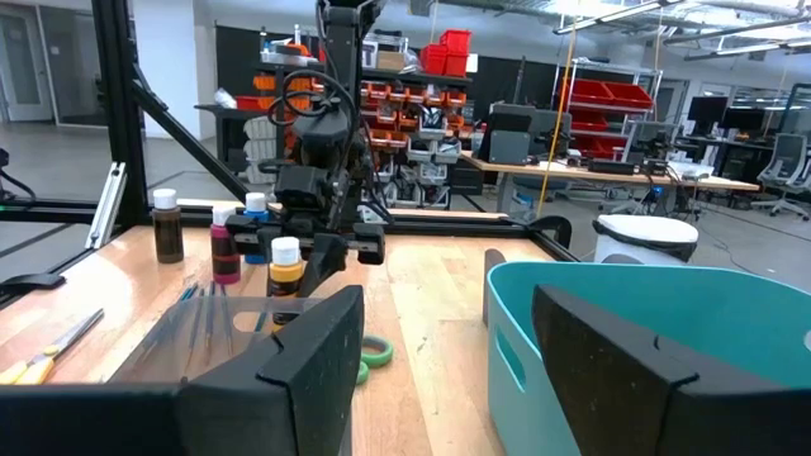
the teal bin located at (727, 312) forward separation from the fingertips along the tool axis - 22.4 cm.
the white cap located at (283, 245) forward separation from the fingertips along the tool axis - 29.1 cm.
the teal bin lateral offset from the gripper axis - Right 28.0 cm.
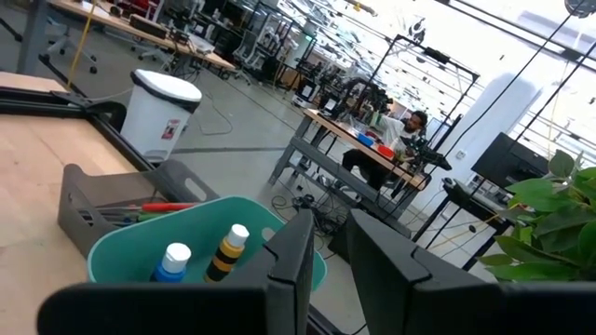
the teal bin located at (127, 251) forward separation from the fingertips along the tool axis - 16.5 cm.
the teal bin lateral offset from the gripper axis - Left 19.1 cm.
